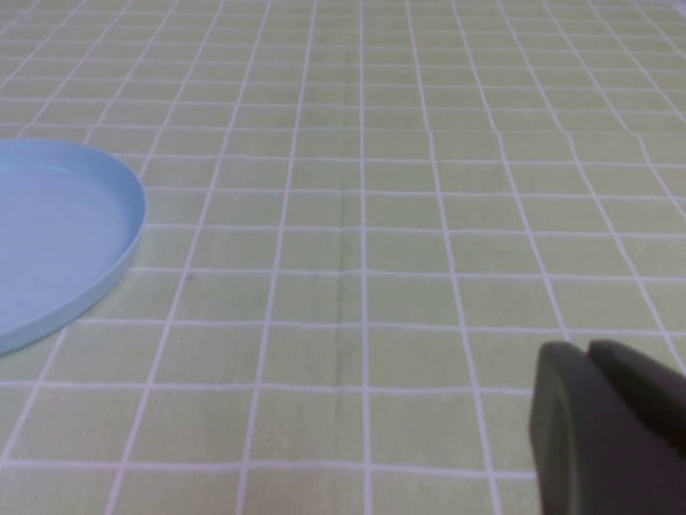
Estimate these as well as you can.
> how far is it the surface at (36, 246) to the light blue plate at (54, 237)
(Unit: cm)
1.1 centimetres
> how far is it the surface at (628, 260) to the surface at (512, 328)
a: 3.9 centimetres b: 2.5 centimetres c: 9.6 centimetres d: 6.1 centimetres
c
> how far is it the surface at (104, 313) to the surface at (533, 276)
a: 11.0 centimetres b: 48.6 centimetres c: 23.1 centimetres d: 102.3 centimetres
c
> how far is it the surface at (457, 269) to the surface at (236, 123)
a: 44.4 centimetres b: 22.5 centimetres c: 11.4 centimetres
b
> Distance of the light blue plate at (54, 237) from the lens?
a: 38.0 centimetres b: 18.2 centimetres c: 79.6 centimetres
a
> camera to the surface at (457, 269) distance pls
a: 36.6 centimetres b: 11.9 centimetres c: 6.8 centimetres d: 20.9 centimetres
a
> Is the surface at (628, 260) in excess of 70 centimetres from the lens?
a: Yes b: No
b
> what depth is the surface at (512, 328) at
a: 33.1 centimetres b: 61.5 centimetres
a
